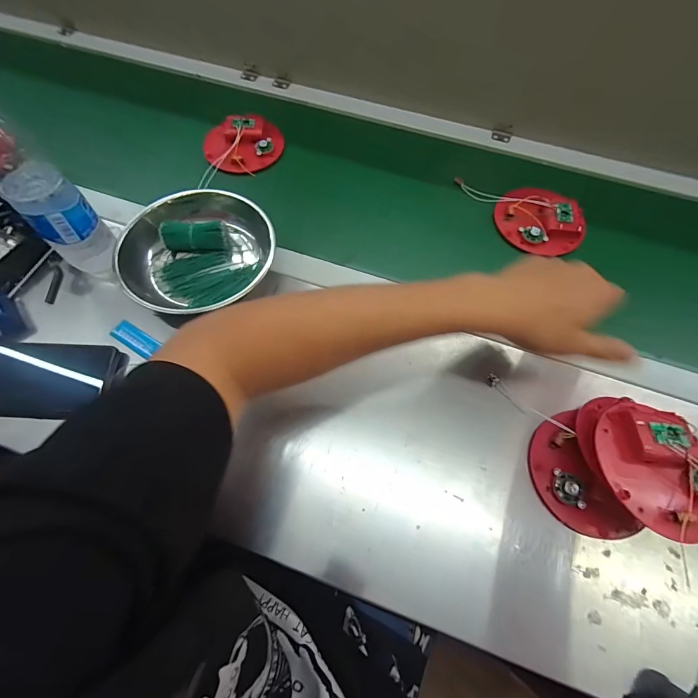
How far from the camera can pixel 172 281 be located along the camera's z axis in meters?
0.465

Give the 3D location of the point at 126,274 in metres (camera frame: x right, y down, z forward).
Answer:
(-0.266, -0.089, 0.441)

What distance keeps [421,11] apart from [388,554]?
0.773 metres

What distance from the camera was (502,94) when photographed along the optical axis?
0.582 metres

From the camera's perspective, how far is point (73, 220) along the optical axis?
0.395 metres

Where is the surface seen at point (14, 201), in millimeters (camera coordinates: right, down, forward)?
(-341, -151, 376)

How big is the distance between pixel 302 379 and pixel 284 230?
335 millimetres

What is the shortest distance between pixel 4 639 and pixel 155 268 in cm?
39.9

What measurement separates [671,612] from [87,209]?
70.3 centimetres

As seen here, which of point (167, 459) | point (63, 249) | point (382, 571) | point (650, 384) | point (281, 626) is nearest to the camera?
point (167, 459)

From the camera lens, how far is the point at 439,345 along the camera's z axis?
43.1 cm

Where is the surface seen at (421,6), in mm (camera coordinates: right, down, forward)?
(96, -456, 490)

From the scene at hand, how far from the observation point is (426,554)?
552 millimetres

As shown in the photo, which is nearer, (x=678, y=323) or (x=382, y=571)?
(x=382, y=571)

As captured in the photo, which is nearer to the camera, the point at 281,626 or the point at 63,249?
the point at 281,626

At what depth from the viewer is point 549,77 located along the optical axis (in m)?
0.625

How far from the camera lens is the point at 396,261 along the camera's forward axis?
1.975 feet

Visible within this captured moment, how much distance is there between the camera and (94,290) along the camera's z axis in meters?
0.602

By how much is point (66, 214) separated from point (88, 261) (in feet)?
0.280

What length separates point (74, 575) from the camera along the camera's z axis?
18.0cm

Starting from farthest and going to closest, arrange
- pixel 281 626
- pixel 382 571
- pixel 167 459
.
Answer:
pixel 382 571, pixel 281 626, pixel 167 459

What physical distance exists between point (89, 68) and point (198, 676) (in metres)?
0.883
